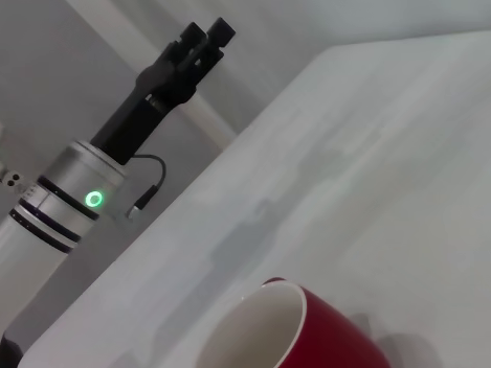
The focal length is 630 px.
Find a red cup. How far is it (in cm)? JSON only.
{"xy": [283, 363], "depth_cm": 29.2}
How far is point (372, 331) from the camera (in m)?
0.394
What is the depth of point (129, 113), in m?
0.515
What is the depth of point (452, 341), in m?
0.347
